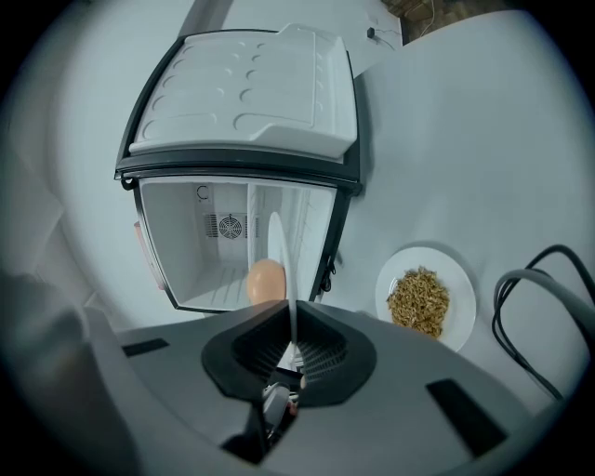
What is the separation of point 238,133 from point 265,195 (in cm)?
29.1

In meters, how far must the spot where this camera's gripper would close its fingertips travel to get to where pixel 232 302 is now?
0.394

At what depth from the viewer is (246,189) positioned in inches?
17.40

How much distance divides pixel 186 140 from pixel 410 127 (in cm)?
33.3

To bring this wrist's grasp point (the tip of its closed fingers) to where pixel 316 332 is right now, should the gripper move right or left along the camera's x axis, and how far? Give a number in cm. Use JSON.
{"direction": "right", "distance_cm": 1.9}

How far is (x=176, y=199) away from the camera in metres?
0.325

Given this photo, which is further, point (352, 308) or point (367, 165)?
point (352, 308)

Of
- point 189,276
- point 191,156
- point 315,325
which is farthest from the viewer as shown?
point 189,276

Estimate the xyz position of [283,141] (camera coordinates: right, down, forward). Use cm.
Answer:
(-1.9, -13.3, 17.9)

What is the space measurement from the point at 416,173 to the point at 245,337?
0.821ft

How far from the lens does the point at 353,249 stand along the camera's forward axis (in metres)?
0.304

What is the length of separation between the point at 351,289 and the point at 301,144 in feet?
1.022

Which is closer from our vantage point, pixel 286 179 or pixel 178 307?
pixel 286 179

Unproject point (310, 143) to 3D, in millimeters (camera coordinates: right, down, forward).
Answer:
(21, -132, 182)

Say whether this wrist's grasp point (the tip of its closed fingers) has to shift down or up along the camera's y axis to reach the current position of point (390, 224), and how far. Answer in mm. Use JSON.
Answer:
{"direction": "up", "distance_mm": 70}

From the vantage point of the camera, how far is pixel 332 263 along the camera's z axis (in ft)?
1.139

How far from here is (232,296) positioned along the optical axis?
0.427 metres

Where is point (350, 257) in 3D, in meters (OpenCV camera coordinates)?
(0.128, 0.052, 0.314)

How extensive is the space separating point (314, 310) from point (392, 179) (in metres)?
0.227

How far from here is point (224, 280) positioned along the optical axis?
1.574 feet

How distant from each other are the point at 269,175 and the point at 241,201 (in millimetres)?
285

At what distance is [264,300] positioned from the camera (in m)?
0.133

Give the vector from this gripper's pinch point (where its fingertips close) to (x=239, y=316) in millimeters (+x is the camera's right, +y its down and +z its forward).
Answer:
(-26, -6, -35)

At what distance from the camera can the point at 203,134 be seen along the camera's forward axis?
160mm

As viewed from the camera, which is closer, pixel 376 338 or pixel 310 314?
pixel 376 338

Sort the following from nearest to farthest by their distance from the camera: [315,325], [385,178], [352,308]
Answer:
[315,325]
[385,178]
[352,308]

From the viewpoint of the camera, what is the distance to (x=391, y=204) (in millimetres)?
199
